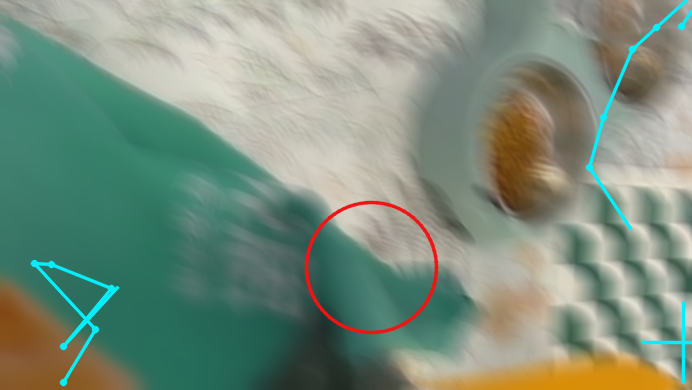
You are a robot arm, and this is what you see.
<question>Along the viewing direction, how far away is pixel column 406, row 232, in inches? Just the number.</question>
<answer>20.8</answer>
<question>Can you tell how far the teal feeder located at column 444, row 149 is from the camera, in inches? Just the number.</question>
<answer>20.1</answer>
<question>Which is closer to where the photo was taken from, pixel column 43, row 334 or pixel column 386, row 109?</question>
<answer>pixel column 43, row 334</answer>
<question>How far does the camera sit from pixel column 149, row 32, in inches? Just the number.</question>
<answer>16.2</answer>
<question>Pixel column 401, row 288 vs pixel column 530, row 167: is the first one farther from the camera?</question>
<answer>No</answer>
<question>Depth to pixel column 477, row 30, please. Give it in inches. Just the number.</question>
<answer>21.9</answer>
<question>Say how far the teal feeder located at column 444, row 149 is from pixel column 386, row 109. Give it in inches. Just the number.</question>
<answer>2.0</answer>
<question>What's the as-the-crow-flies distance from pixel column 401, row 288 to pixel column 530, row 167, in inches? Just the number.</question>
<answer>17.3</answer>
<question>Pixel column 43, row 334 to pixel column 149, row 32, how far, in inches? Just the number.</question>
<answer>11.3</answer>
